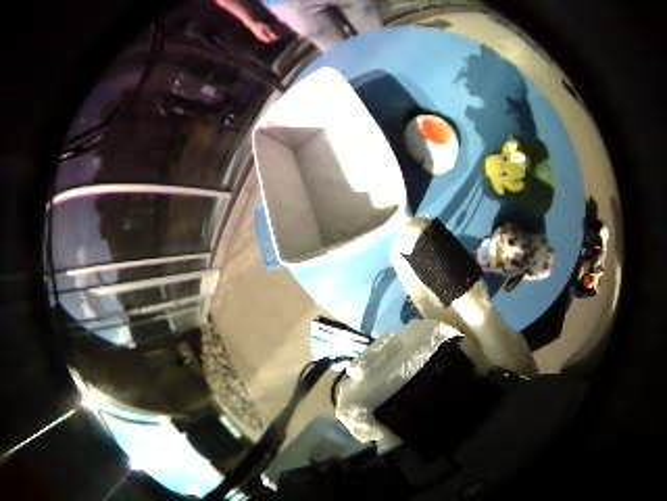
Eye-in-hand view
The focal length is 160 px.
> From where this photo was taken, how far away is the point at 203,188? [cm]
127.5 cm
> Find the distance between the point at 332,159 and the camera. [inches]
14.6 in
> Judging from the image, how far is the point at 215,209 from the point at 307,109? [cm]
203.8 cm
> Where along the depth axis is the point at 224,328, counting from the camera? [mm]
2703 mm
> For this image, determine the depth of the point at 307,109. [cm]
29.4 cm
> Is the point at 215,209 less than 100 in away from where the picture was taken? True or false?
true
